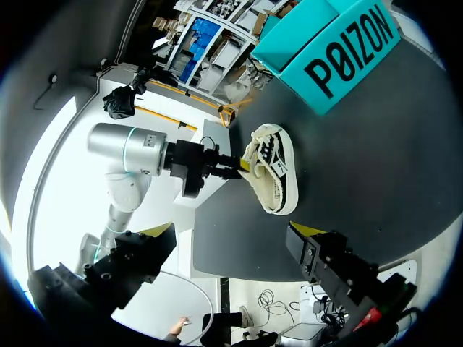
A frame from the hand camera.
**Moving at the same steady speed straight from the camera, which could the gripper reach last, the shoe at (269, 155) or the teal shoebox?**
The shoe

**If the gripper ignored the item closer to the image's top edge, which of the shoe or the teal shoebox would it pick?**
The shoe

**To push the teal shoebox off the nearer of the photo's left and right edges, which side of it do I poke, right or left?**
Left

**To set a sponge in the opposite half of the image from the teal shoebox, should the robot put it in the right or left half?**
Left

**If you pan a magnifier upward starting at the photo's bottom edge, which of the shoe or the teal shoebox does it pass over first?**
The shoe

